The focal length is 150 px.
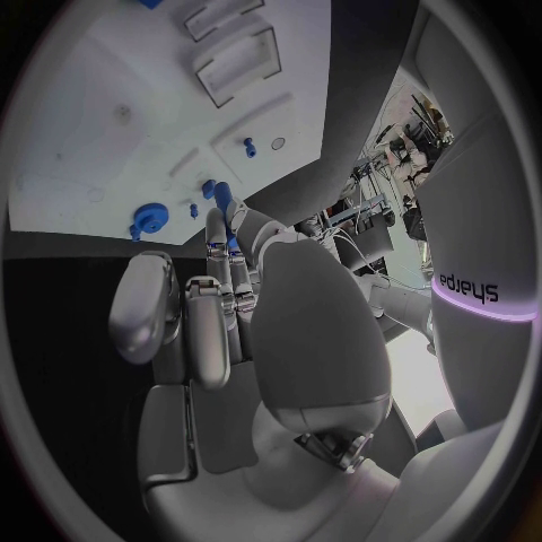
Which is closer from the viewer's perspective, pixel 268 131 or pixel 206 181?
pixel 268 131

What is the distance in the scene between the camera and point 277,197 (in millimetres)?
388

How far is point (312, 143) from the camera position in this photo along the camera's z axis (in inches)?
9.24

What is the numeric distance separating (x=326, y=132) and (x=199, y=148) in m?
0.218

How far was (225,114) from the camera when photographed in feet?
0.437

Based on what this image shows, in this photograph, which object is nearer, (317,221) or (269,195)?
(269,195)

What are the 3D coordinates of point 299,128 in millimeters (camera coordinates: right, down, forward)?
(50, -173, 190)

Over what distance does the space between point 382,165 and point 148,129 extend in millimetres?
3234

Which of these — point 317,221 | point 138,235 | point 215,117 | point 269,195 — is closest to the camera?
point 215,117

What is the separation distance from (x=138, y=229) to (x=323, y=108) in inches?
13.22

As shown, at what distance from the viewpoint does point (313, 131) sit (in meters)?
0.206

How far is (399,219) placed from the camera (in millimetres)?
2194

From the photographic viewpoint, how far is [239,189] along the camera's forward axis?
0.277 meters

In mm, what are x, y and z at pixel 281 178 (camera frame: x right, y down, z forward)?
(34, -164, 319)

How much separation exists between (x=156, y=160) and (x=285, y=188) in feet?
0.960

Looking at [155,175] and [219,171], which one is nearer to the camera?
[155,175]

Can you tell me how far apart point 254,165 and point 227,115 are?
0.097 m

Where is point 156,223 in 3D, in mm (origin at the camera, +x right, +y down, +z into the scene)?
(-182, -62, 209)

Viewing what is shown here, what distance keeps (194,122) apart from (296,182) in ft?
0.926

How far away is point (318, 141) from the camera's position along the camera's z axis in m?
0.235

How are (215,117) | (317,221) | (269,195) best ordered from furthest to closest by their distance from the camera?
(317,221), (269,195), (215,117)

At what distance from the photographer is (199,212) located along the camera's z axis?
288 mm

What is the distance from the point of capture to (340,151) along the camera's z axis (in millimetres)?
286
